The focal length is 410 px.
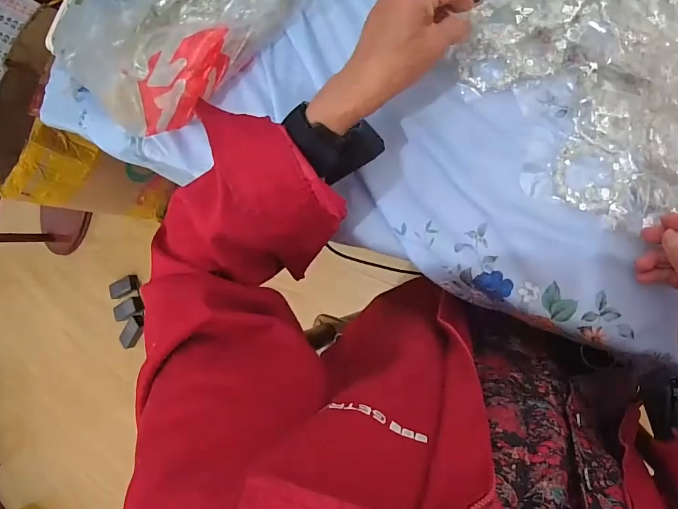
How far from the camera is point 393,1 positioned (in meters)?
0.260

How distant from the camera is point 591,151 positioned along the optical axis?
304mm

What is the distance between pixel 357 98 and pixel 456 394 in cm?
20.8

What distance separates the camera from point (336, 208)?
30.4 centimetres

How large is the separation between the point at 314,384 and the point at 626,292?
28.0 centimetres

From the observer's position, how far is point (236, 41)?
0.383 metres

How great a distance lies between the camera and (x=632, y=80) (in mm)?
279

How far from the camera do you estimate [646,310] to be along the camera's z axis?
0.289 meters

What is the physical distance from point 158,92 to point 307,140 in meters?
0.212

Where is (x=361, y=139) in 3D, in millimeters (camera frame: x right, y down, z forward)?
(16, -96, 336)

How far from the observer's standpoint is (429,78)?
35.5 centimetres

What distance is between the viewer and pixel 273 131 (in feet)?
0.917

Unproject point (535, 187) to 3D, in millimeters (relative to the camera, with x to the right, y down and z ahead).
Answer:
(169, -62, 328)

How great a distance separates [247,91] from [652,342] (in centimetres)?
48.7

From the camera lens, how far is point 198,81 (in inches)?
15.10

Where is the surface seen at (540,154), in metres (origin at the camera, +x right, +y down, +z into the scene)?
(0.173, -0.093, 0.326)
